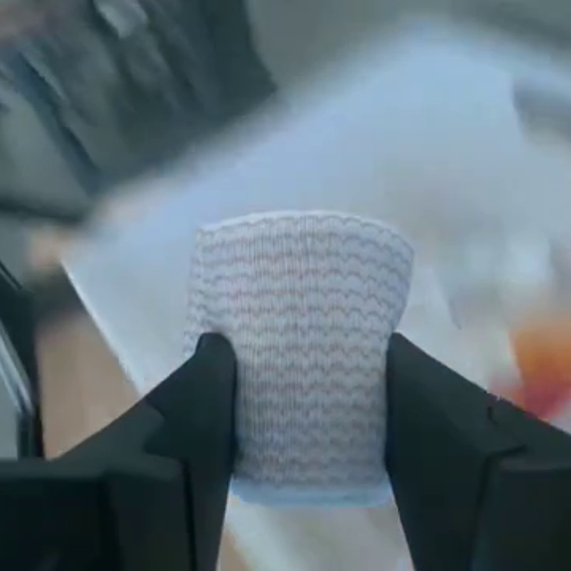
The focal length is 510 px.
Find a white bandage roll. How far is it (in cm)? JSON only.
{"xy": [300, 278], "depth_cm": 9.9}
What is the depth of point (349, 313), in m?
0.097
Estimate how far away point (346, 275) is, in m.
0.098
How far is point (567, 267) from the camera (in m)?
0.453
